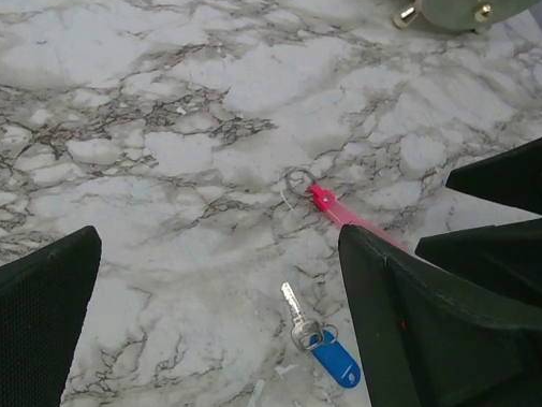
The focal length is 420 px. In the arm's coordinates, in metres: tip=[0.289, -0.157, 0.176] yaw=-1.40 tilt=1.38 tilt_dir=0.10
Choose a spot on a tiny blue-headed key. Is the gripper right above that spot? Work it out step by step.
Tiny blue-headed key: at (316, 338)
Going straight down, the gripper lands at: (146, 319)
Offset right in the image ~ 0.129 m
Offset up in the image ~ -0.008 m
Image right, in the arm's axes = (cos(yaw), sin(yaw)) = (cos(-1.40), sin(-1.40)) = (0.170, -0.985)
Image up, in the arm's axes = (-sin(yaw), cos(yaw)) = (0.985, 0.170)
Move = offset right * image right + offset up * image up = 0.129 * (0.170, -0.985) + (-0.008) * (0.985, 0.170) = (0.014, -0.128) m
Goal = tip + move = (0.289, -0.157) + (0.014, -0.128) = (0.303, -0.285) m
Length of the move = sqrt(0.014**2 + (-0.128)**2) = 0.129 m
Lined up (within 0.02 m)? 0.129 >= 0.02, so no
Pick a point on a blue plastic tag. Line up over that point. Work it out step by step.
Blue plastic tag: at (333, 354)
Going straight down, the gripper lands at: (146, 319)
Offset right in the image ~ 0.141 m
Offset up in the image ~ -0.019 m
Image right, in the arm's axes = (cos(yaw), sin(yaw)) = (cos(-1.40), sin(-1.40)) = (0.170, -0.985)
Image up, in the arm's axes = (-sin(yaw), cos(yaw)) = (0.985, 0.170)
Move = offset right * image right + offset up * image up = 0.141 * (0.170, -0.985) + (-0.019) * (0.985, 0.170) = (0.005, -0.142) m
Goal = tip + move = (0.289, -0.157) + (0.005, -0.142) = (0.294, -0.299) m
Length of the move = sqrt(0.005**2 + (-0.142)**2) = 0.142 m
Lined up before moving (within 0.02 m)? 0.142 >= 0.02, so no
